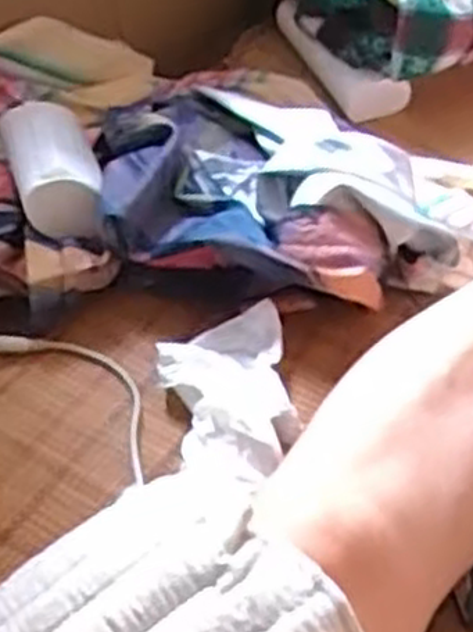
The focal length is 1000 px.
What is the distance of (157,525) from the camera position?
42.0cm

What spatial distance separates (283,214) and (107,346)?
0.150 metres

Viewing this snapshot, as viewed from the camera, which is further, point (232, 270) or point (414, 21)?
point (414, 21)

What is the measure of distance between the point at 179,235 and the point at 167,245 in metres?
0.014

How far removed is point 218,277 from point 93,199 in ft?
0.336

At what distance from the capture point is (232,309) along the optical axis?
68.4cm

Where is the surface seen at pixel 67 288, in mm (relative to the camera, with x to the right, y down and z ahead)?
(-114, -19, 688)

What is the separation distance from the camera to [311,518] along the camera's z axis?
17.16 inches

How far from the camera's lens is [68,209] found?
70.0 cm

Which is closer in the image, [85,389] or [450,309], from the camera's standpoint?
[450,309]

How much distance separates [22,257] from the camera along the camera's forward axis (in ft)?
2.315

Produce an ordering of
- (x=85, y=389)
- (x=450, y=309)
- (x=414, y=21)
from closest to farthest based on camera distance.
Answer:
(x=450, y=309) < (x=85, y=389) < (x=414, y=21)

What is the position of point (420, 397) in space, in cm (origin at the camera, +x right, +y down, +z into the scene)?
(9.6, 4.2, 51.7)

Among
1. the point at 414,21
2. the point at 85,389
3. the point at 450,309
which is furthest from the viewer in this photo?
the point at 414,21

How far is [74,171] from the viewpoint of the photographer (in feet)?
2.297

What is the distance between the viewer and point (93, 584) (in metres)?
0.403

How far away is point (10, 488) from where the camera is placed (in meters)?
0.615

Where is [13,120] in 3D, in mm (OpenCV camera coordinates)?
(-174, -154, 790)

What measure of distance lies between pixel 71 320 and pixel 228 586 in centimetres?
33.8

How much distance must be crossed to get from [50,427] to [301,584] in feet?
0.963

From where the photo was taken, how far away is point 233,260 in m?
0.682

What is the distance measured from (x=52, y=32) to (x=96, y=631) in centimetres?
66.0
